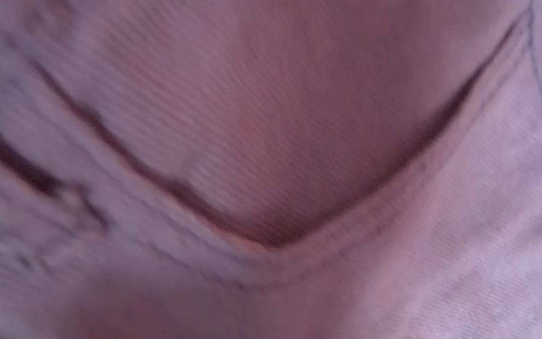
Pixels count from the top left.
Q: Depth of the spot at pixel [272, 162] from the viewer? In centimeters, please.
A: 9.0 cm
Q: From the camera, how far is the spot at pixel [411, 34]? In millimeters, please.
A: 97 mm
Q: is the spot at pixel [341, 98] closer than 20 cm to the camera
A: yes
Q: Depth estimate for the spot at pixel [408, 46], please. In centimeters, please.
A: 9.7 cm
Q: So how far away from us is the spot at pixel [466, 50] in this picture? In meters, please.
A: 0.103 m
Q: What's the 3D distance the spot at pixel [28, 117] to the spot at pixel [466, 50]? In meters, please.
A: 0.110 m
